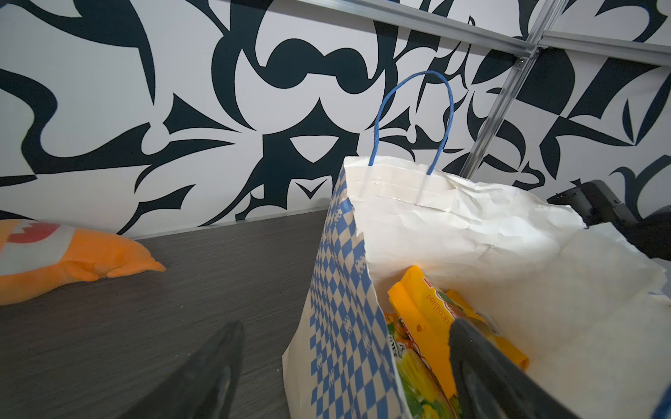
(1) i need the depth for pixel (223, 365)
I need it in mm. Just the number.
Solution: 81
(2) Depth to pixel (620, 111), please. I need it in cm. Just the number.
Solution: 53.0
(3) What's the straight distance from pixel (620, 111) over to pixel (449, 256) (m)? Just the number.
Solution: 0.592
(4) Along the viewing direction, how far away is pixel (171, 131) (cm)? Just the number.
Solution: 39.8
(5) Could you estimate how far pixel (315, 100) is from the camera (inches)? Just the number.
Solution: 19.1
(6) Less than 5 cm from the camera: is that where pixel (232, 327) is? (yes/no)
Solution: no
